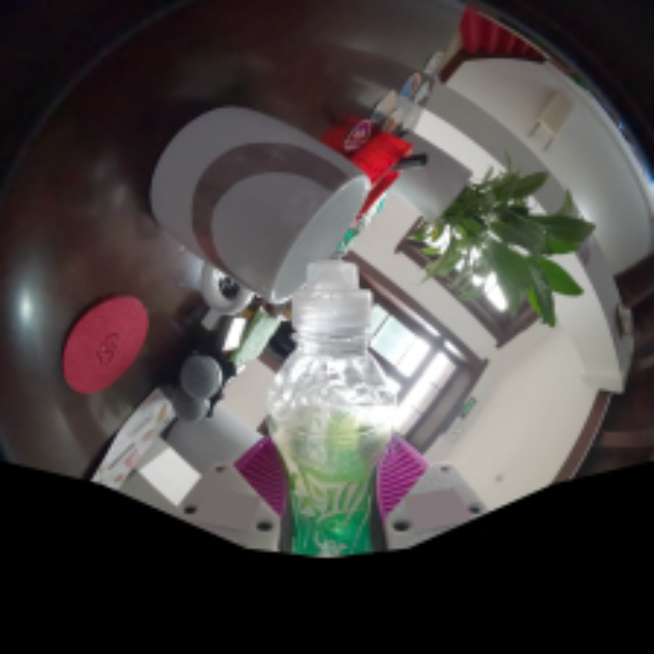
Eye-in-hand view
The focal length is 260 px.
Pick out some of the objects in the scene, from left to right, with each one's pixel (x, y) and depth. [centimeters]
gray microphone: [199, 375], 26.1 cm
white cup: [214, 296], 15.5 cm
white cup: [249, 194], 8.5 cm

